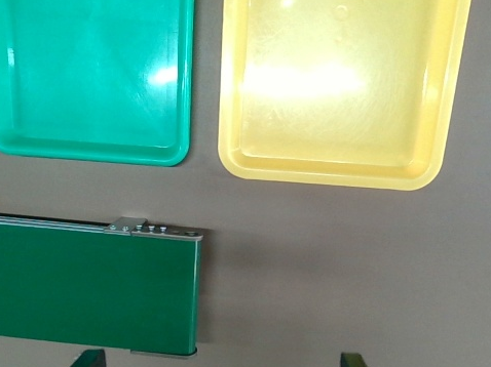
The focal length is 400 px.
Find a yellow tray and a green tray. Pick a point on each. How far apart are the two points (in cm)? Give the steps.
Yellow tray: pixel (343, 57), depth ≈ 46.7 cm
Green tray: pixel (84, 49), depth ≈ 48.0 cm
Offset across the image ≈ 31.2 cm
Depth offset = 48.0 − 46.7 = 1.3 cm
Straight-line distance = √(offset across the image² + depth offset²) = √(31.2² + 1.3²) = 31.2 cm
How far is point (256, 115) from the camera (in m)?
0.488
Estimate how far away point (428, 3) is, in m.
0.448
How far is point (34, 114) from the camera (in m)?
0.501
